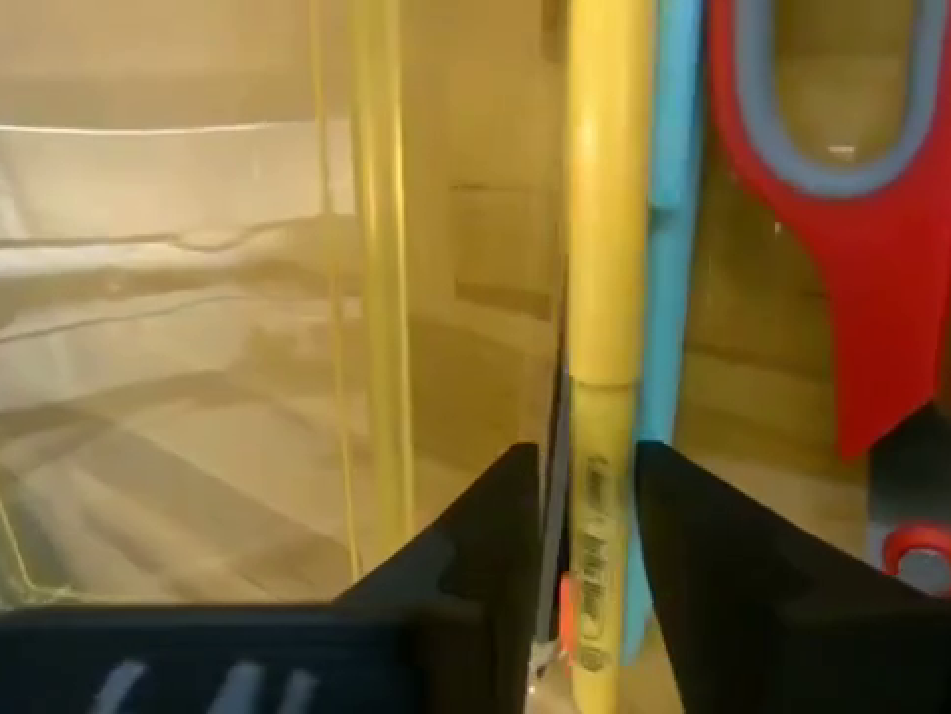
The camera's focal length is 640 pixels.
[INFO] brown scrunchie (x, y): no brown scrunchie in view
